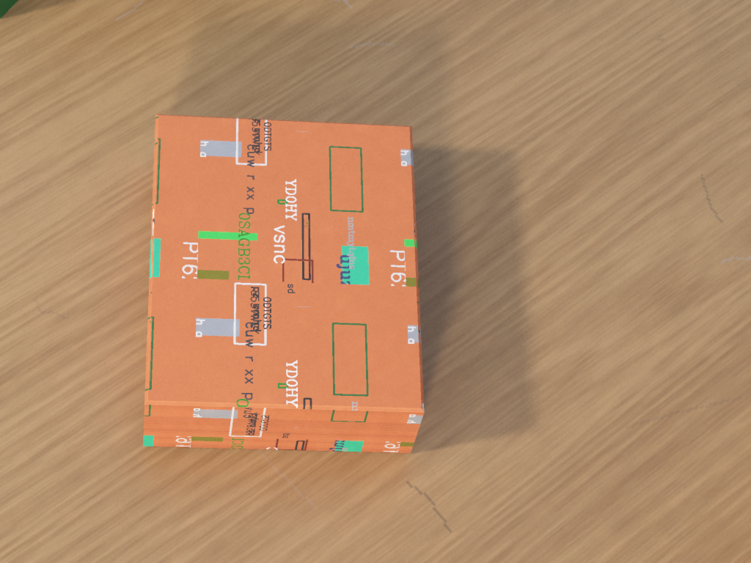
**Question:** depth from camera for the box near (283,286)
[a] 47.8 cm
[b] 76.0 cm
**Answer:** a

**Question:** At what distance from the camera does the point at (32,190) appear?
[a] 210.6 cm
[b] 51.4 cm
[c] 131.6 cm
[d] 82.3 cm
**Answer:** b

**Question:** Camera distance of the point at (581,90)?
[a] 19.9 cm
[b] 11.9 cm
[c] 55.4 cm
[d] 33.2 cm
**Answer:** c

